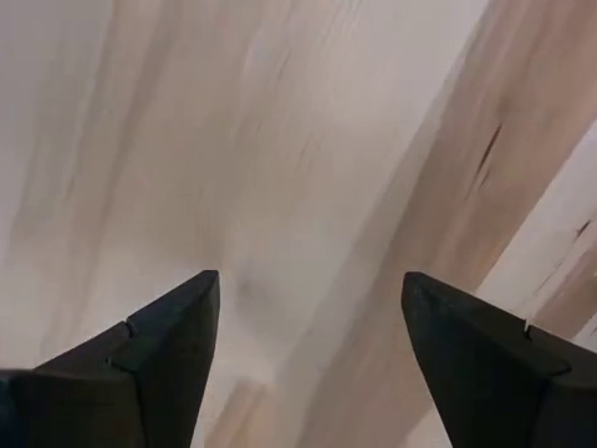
Input: What distance is there between the spot at <397, 227> and the spot at <532, 218>, in cm?
Output: about 4.1 cm
Input: Find the distance between the spot at <576, 280> and the spot at <381, 69>. [cm]
Output: about 9.4 cm
Input: Depth to the spot at <576, 280>, please. [cm]
Output: about 13.2 cm
Input: what depth is the spot at <193, 106> at
[cm]
Output: about 9.7 cm
Input: I'd like to know which is nearer the camera: the spot at <381, 69> or the spot at <309, 397>.
Output: the spot at <381, 69>
